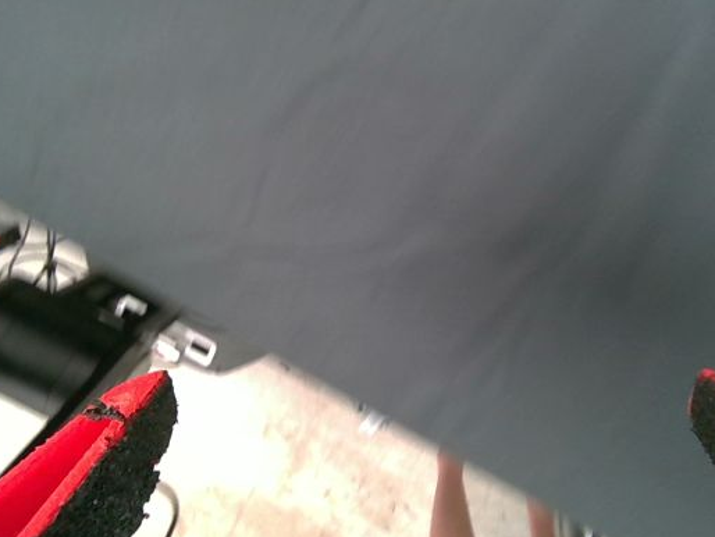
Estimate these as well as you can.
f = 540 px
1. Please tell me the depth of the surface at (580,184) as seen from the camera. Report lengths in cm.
The camera is 23.3 cm from the surface at (580,184).
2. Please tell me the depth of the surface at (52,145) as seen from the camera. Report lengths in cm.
The camera is 29.0 cm from the surface at (52,145).
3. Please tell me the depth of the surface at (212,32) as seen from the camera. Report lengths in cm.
The camera is 24.2 cm from the surface at (212,32).
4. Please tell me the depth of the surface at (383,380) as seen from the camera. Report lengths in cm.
The camera is 31.1 cm from the surface at (383,380).
